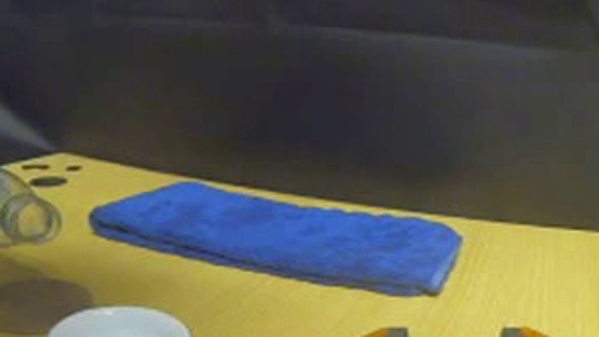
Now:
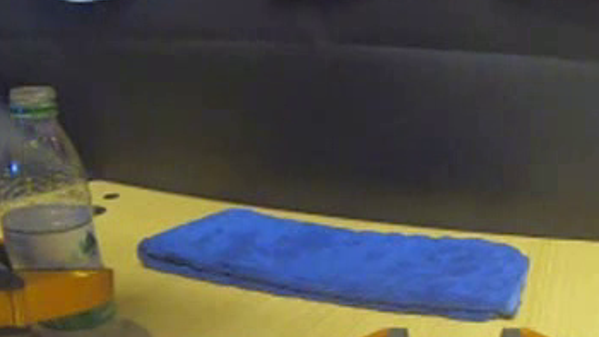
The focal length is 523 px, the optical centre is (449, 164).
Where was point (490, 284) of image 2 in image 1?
[418, 261]
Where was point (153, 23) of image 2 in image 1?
[118, 1]
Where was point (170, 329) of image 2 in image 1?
[111, 293]
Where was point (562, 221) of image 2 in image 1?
[498, 204]
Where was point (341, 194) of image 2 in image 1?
[287, 170]
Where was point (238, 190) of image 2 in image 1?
[189, 164]
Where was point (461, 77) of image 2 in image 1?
[403, 60]
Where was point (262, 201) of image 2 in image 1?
[212, 175]
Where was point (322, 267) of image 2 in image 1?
[260, 239]
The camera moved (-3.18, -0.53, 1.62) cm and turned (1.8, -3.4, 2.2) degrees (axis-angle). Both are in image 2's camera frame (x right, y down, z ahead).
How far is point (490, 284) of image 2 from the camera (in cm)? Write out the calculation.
In image 1: (418, 261)
Lens distortion: too large to triangulate
Estimated depth ≈ 41.0 cm
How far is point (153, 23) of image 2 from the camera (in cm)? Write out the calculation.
In image 1: (118, 1)
Lens distortion: too large to triangulate
Estimated depth ≈ 53.9 cm
